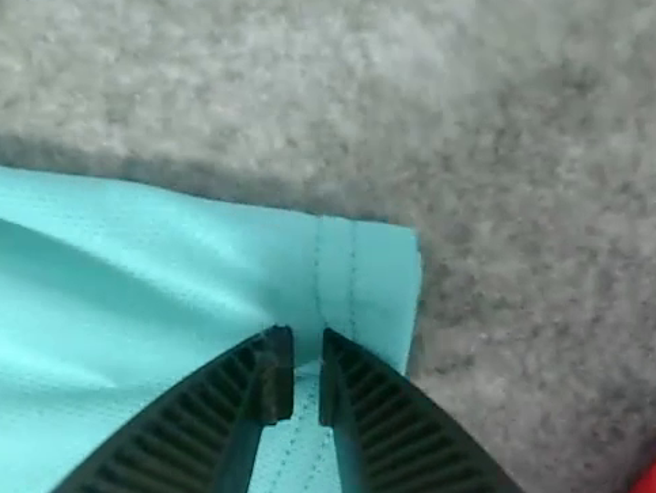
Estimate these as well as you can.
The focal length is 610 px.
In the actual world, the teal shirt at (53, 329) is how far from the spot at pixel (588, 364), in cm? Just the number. 10.9
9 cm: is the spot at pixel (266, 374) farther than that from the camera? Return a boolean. True
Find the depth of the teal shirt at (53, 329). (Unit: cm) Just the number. 11.6
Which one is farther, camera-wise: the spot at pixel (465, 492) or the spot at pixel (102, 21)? spot at pixel (102, 21)
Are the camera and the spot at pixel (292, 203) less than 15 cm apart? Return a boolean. True
